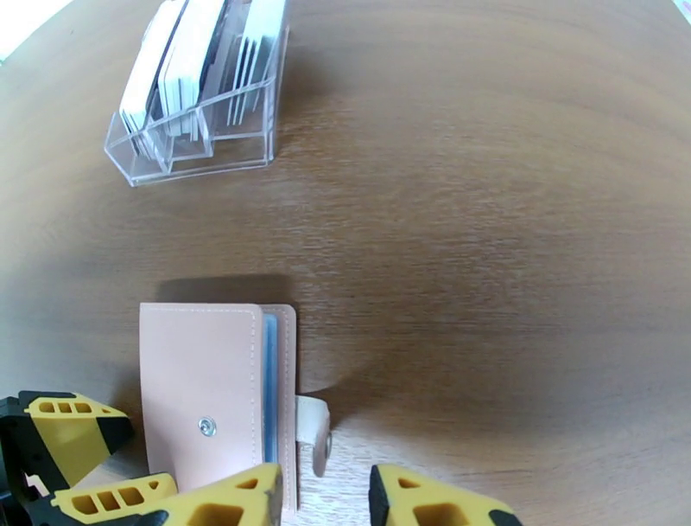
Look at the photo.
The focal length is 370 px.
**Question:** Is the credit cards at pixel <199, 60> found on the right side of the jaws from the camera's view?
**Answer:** No

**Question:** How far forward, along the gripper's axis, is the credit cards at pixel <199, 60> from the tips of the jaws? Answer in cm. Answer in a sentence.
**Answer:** The gripper's remaining advance to be level with the credit cards at pixel <199, 60> is 8.7 cm.

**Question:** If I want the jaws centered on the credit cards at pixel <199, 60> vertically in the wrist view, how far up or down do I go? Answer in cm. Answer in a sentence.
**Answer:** Relative to where the jaws point in the wrist view, the credit cards at pixel <199, 60> are 11.2 cm up.

